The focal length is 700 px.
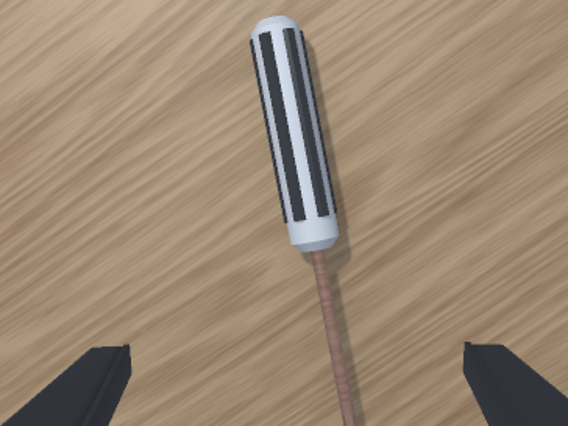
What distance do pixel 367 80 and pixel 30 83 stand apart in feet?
0.372

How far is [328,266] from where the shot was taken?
227mm

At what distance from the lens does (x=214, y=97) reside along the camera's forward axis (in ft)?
0.752

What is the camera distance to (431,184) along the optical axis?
0.731 ft

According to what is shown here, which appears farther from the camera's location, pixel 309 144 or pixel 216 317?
pixel 216 317

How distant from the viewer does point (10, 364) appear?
24.1 cm

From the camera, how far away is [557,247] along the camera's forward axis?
0.219 m

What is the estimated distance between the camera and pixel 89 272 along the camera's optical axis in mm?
236

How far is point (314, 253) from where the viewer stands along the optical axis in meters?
0.217

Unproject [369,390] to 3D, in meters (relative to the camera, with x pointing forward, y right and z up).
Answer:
(0.228, 0.028, -0.058)

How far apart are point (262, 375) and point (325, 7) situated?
0.122 m

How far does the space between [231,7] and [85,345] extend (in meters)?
0.124

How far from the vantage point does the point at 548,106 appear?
21.8cm

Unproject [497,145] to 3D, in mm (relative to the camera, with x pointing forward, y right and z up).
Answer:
(220, 67, 21)

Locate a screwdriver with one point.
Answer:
(301, 172)

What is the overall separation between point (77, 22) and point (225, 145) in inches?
2.57
